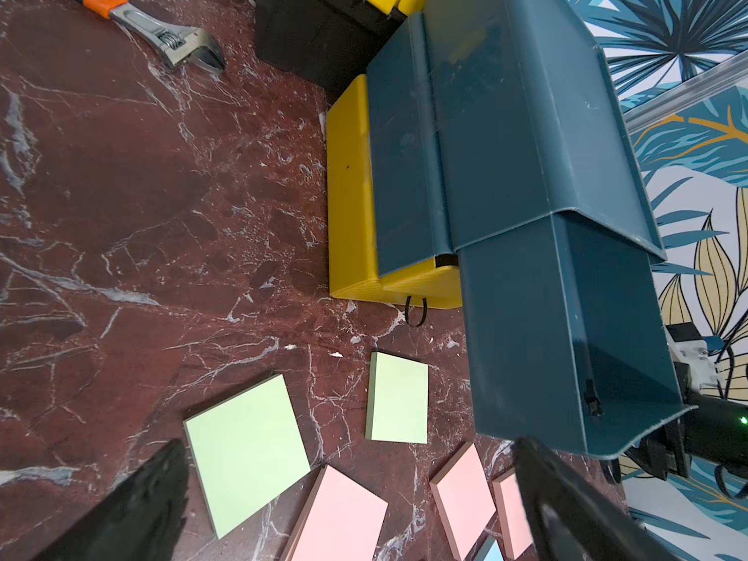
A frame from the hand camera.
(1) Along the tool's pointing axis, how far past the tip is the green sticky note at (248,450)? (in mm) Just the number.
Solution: 102
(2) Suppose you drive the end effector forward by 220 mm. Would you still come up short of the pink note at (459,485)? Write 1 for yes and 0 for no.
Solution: 0
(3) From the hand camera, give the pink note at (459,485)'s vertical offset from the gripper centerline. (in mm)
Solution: down by 285
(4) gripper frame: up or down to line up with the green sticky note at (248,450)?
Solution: down
